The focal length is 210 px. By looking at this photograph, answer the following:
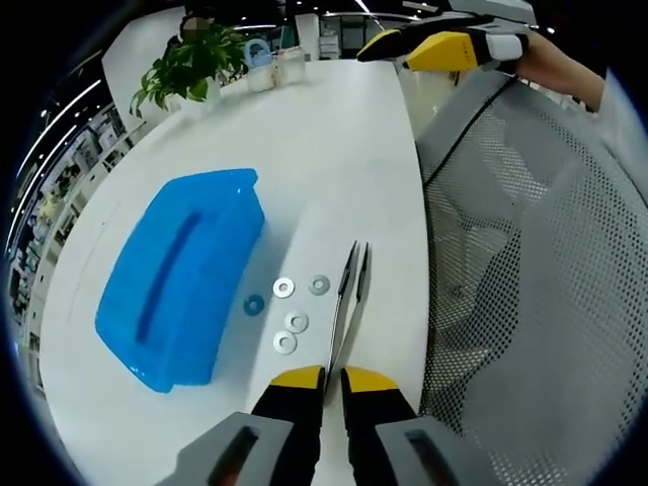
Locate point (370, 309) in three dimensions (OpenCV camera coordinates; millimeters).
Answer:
(23, 32, 144)

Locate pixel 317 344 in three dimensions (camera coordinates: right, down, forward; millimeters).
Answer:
(-13, 54, 133)

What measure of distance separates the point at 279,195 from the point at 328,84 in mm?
528

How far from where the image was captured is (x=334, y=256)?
16.6 cm

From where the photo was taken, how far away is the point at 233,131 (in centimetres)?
32.2

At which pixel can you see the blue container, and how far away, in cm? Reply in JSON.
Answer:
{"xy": [183, 267], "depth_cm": 16.5}

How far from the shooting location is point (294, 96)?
40.9 centimetres

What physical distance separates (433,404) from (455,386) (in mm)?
20

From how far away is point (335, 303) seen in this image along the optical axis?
0.147 meters

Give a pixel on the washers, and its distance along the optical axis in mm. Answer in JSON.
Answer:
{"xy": [296, 322], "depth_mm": 141}

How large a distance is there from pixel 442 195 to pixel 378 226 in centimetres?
10.0

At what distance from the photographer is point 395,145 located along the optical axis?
25.0 cm

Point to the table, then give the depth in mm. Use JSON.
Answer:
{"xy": [344, 133], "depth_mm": 272}

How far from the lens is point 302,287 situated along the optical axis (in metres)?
0.155

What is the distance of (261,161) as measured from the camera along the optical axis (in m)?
0.246

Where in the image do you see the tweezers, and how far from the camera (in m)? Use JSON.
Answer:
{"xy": [343, 305], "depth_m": 0.146}

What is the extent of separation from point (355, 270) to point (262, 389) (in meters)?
0.109

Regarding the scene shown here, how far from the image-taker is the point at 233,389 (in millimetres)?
117

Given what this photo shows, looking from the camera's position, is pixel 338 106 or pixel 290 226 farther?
pixel 338 106

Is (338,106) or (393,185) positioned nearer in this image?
(393,185)

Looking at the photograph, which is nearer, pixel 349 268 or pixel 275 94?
pixel 349 268
